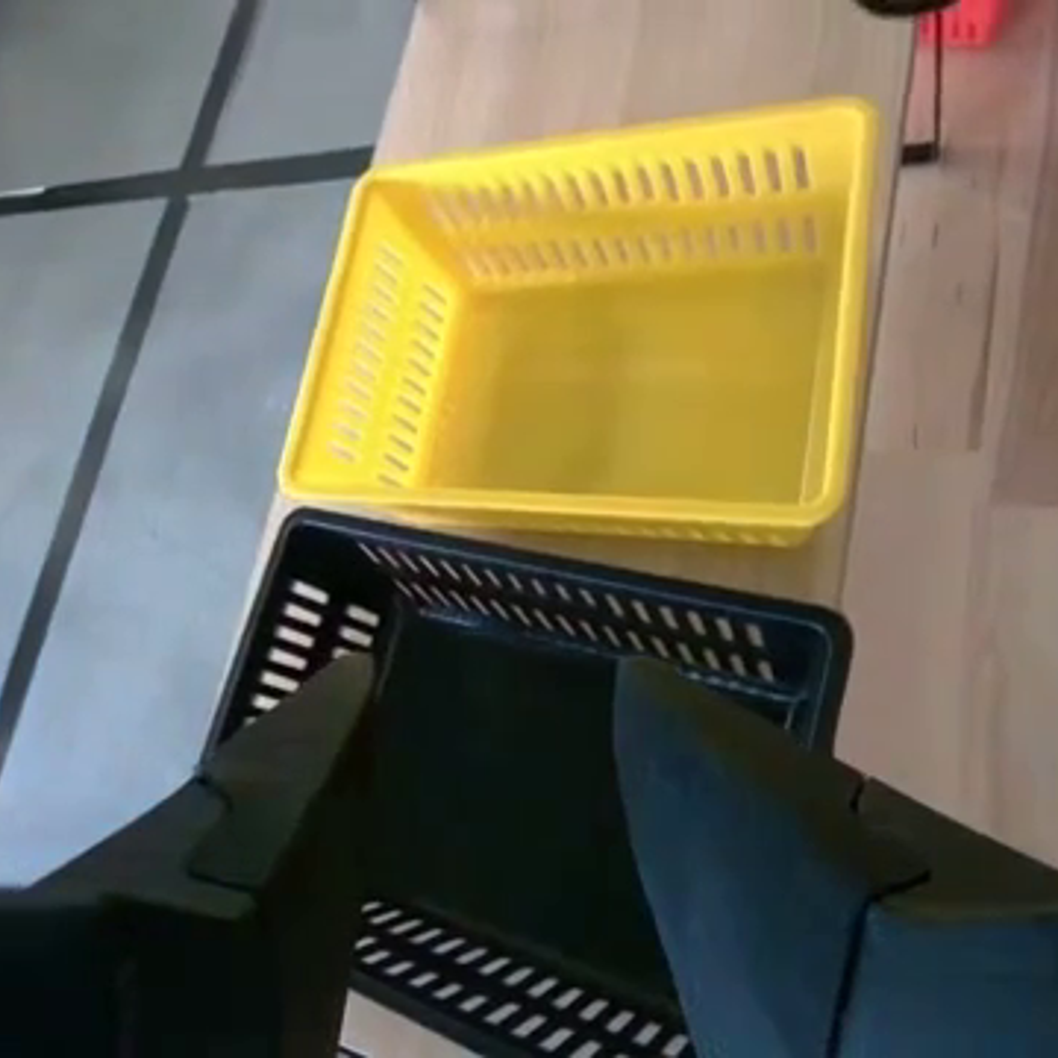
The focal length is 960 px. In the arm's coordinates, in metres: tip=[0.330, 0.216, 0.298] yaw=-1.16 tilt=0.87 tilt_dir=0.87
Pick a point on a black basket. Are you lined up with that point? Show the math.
Black basket: pixel (509, 662)
Spot straight below the gripper: (842, 870)
Error right in the picture ≈ -0.068 m
Error up in the picture ≈ 0.054 m
Picture right, in the arm's axes = (cos(yaw), sin(yaw)) = (cos(-1.16), sin(-1.16)) = (0.399, -0.917)
Picture up, in the arm's axes = (-sin(yaw), cos(yaw)) = (0.917, 0.399)
Move = error right · picture right + error up · picture up = -0.068 · (0.399, -0.917) + 0.054 · (0.917, 0.399) = (0.022, 0.084) m
New position = tip + move = (0.330, 0.216) + (0.022, 0.084) = (0.352, 0.300) m
Distance to move = √(0.022² + 0.084²) = 0.087 m
Lined up (within 0.02 m)? 0.087 ≥ 0.02, so no
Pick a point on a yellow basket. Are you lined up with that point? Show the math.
Yellow basket: pixel (612, 327)
Spot straight below the gripper: (842, 870)
Error right in the picture ≈ -0.038 m
Error up in the picture ≈ 0.189 m
Picture right, in the arm's axes = (cos(yaw), sin(yaw)) = (cos(-1.16), sin(-1.16)) = (0.399, -0.917)
Picture up, in the arm's axes = (-sin(yaw), cos(yaw)) = (0.917, 0.399)
Move = error right · picture right + error up · picture up = -0.038 · (0.399, -0.917) + 0.189 · (0.917, 0.399) = (0.158, 0.110) m
New position = tip + move = (0.330, 0.216) + (0.158, 0.110) = (0.488, 0.326) m
Distance to move = √(0.158² + 0.110²) = 0.193 m
Lined up (within 0.02 m)? 0.193 ≥ 0.02, so no
